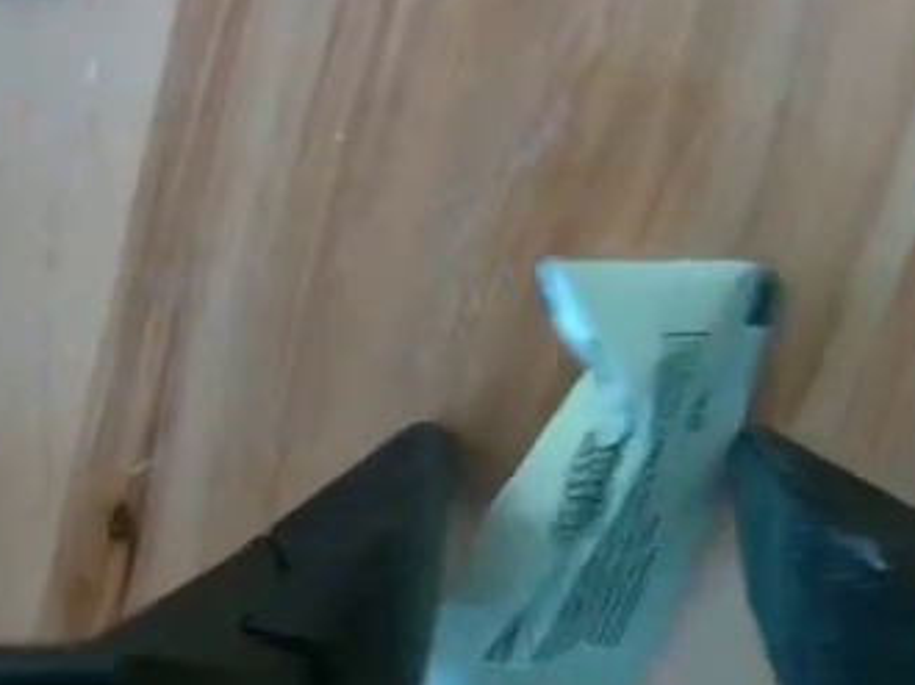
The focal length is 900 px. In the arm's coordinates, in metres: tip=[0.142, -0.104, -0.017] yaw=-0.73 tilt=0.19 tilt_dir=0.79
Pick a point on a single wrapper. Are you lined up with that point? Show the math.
Single wrapper: pixel (614, 478)
Where the gripper would land: (602, 476)
Offset right in the picture ≈ 0.000 m
Offset up in the picture ≈ 0.005 m
Picture right, in the arm's axes = (cos(yaw), sin(yaw)) = (cos(-0.73), sin(-0.73)) = (0.745, -0.667)
Picture up, in the arm's axes = (-sin(yaw), cos(yaw)) = (0.667, 0.745)
Move = offset right × picture right + offset up × picture up = 0.000 × (0.745, -0.667) + 0.005 × (0.667, 0.745) = (0.003, 0.004) m
Goal = tip + move = (0.142, -0.104) + (0.003, 0.004) = (0.145, -0.100) m
Distance to move = √(0.003² + 0.004²) = 0.005 m
Lined up (within 0.02 m)? 0.005 < 0.02, so yes
